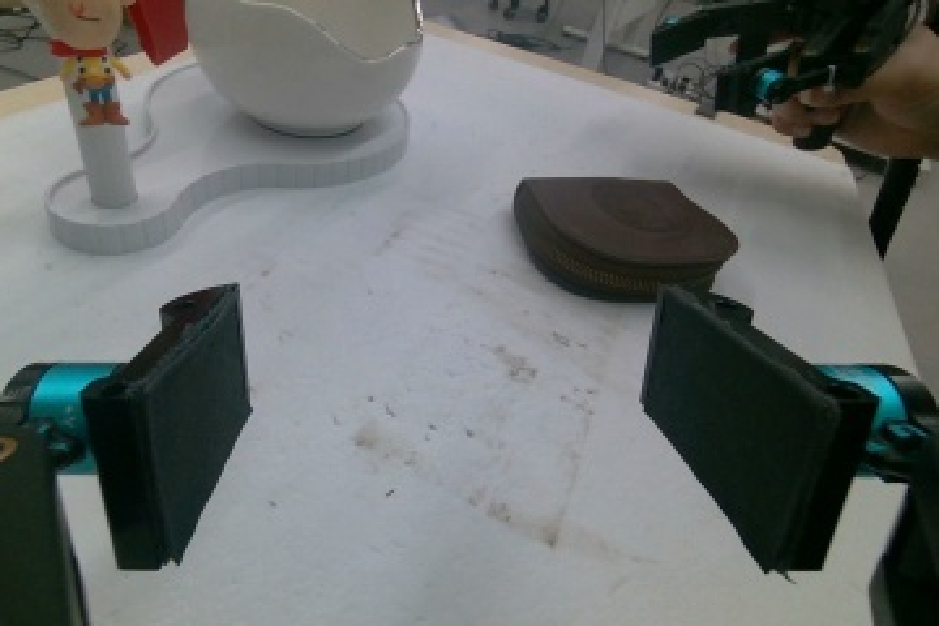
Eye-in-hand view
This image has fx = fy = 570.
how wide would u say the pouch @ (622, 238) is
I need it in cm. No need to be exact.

about 11 centimetres

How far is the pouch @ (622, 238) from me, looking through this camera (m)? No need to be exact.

about 0.28 metres

